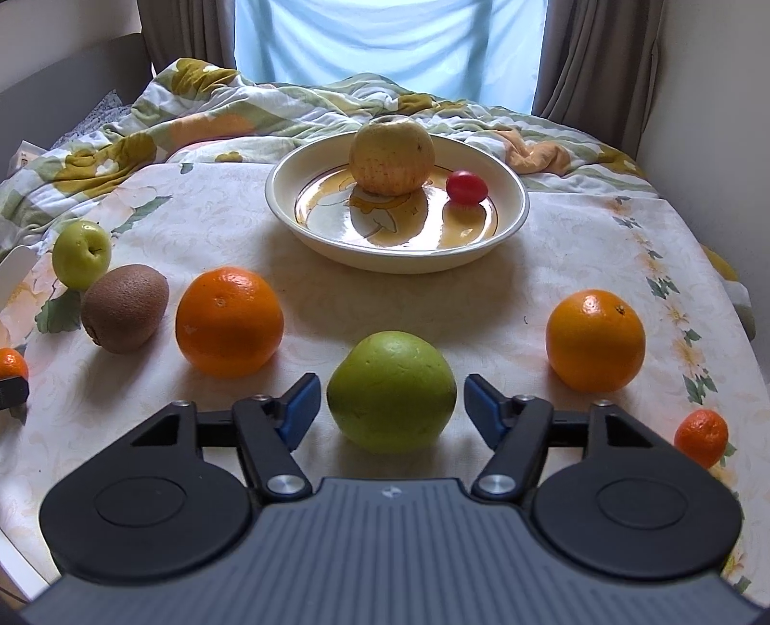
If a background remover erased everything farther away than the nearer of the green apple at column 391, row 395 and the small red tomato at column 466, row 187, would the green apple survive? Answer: yes
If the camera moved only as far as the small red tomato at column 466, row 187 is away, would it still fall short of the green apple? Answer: no
